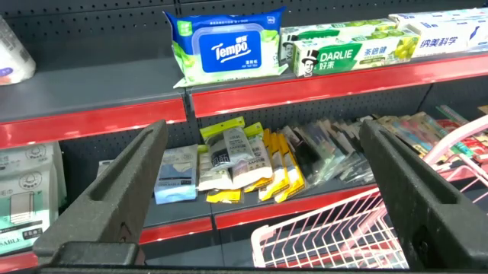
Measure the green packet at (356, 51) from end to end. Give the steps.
Actual size ~ 22.5 cm
Edge pixels: (292, 60), (417, 44)
Apparent size = sqrt((417 - 292)**2 + (60 - 44)**2) = 126 px
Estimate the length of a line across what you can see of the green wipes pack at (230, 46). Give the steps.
Actual size ~ 16.9 cm
Edge pixels: (173, 49), (278, 44)
Apparent size = sqrt((278 - 173)**2 + (49 - 44)**2) = 105 px
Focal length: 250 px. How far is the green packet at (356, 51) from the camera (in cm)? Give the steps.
Distance from the camera = focal length * actual size / apparent size = 250 * 22.5 / 126 = 44.6 cm
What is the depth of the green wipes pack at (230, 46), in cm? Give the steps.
Distance from the camera = focal length * actual size / apparent size = 250 * 16.9 / 105 = 40.2 cm
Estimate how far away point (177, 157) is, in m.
0.806
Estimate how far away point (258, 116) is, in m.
0.876
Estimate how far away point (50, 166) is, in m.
0.735
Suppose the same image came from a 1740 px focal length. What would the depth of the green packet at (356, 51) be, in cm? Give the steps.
Distance from the camera = focal length * actual size / apparent size = 1740 * 22.5 / 126 = 310.7 cm
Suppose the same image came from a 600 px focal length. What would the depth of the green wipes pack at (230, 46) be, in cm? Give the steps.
Distance from the camera = focal length * actual size / apparent size = 600 * 16.9 / 105 = 96.6 cm
